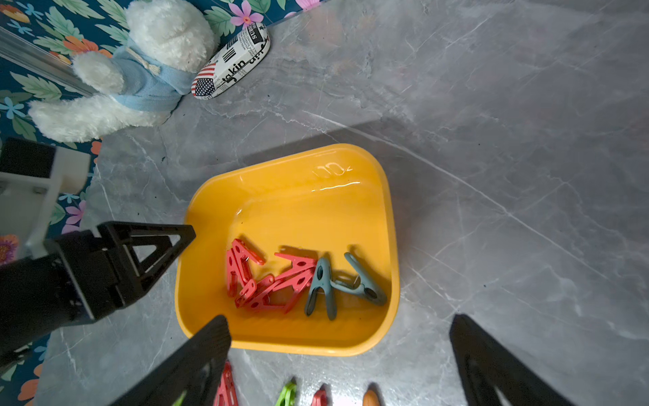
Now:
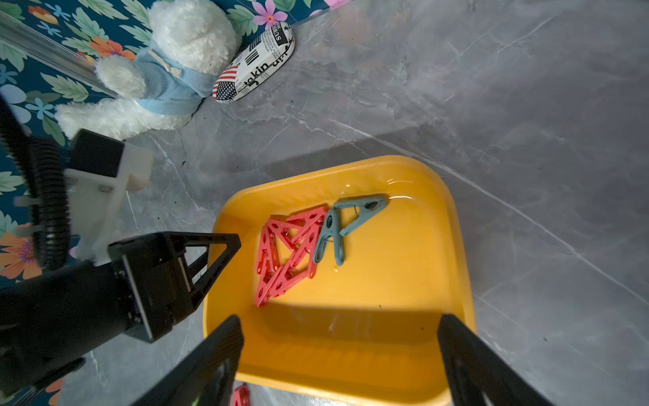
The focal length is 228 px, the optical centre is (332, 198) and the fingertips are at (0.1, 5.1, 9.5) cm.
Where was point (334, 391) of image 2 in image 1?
[293, 346]
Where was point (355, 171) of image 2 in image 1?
[312, 158]
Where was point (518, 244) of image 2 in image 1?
[463, 208]
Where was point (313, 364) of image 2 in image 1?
[279, 328]
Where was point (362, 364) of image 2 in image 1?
[318, 327]
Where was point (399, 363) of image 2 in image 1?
[349, 324]
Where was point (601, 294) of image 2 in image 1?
[526, 244]
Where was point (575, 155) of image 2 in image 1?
[506, 132]
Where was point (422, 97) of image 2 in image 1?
[384, 88]
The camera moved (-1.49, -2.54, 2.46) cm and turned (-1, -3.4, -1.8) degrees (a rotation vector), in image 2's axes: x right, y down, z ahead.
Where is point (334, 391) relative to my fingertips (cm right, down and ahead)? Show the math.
Match in image 1: (293, 346)
Lens distortion: small
Without the rotation = (293, 346) rotated by (1, 3.4, 1.8) degrees = (303, 338)
Parallax in y = 338 - 391 = -53 px
Pixels from centre = 338 - 198 = 140 px
Depth = (focal length * move down - pixels from centre * move ahead) / parallax = (228 * (-2.54) - 140 * 2.46) / (-53) = (-579.12 - 344.4) / (-53) = -923.52 / (-53) = 17.4 cm
Right of the camera: about 0.1 cm
Down from the camera: about 13.8 cm
Offset = (right, down, depth) - fingertips = (0.1, 13.8, 17.4) - (0.1, 5.1, 9.5) = (0.0, 8.7, 7.9) cm
Would the fingertips close on that exact spot? no
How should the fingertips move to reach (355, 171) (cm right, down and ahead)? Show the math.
Match in image 1: (312, 158)
Lens distortion: small, but non-square pixels can throw off triangulation
Estimated depth: about 19.6 cm
Right of the camera = (x - centre x) * depth / focal length = (355 - 332) * 19.6 / 228 = 2.0 cm
Down from the camera = (y - centre y) * depth / focal length = (171 - 198) * 19.6 / 228 = -2.3 cm
Offset = (right, down, depth) - fingertips = (2.0, -2.3, 19.6) - (0.1, 5.1, 9.5) = (1.9, -7.4, 10.1) cm
Would the fingertips close on that exact spot? no
